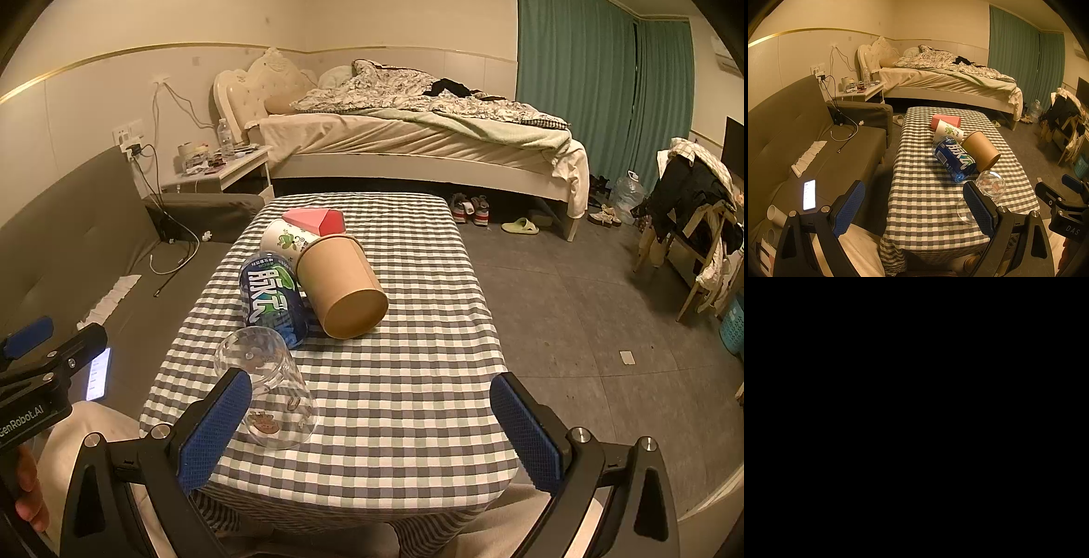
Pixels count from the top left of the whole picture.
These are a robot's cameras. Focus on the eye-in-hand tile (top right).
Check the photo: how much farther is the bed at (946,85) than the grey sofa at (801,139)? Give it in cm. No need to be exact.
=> 74 cm.
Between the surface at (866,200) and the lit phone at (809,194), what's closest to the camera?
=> The lit phone at (809,194).
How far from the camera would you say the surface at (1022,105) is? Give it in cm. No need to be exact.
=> 122 cm.
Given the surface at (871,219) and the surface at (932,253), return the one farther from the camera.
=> The surface at (871,219).
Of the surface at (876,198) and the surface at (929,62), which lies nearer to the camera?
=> The surface at (876,198).
